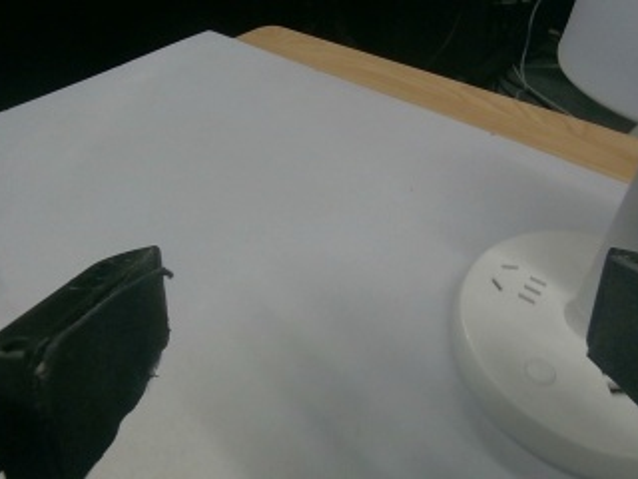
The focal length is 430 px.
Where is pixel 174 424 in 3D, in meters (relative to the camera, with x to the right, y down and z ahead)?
(-0.066, 0.085, 0.200)

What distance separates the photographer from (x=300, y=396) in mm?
204

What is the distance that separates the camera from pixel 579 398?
16.2 cm

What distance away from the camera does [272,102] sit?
0.400 m

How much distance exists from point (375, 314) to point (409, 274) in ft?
0.111

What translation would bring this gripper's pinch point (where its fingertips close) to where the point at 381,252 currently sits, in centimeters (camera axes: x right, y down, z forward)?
(2.6, 0.1, 15.0)

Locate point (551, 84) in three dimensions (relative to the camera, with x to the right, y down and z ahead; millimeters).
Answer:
(849, -565, 1549)

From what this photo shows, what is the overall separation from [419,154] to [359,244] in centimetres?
10.3

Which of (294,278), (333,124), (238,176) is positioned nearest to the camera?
(294,278)

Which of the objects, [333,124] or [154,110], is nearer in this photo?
[333,124]

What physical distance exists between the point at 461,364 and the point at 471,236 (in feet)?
0.316

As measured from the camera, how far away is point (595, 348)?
0.083m

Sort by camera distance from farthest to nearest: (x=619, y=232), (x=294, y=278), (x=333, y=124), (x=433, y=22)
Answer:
(x=433, y=22), (x=333, y=124), (x=294, y=278), (x=619, y=232)

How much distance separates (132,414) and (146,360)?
0.491 feet

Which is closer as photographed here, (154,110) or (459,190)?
(459,190)

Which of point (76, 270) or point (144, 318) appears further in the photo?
point (76, 270)

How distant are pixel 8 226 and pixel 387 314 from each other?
271 mm

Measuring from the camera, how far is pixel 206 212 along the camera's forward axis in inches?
11.88

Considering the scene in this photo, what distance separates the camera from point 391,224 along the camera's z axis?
277 millimetres

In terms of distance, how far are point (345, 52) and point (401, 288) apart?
0.345 metres

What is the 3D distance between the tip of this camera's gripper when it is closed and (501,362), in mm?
100

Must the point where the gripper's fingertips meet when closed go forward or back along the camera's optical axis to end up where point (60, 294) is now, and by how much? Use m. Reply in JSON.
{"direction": "back", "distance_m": 0.042}

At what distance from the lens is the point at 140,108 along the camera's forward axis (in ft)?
1.357

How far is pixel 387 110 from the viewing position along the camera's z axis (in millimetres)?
374

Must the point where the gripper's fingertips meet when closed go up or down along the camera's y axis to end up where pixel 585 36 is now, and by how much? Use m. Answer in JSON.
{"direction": "up", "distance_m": 0.057}

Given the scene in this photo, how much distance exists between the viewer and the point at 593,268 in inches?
6.56

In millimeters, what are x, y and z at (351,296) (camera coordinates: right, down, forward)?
(18, 32, 241)
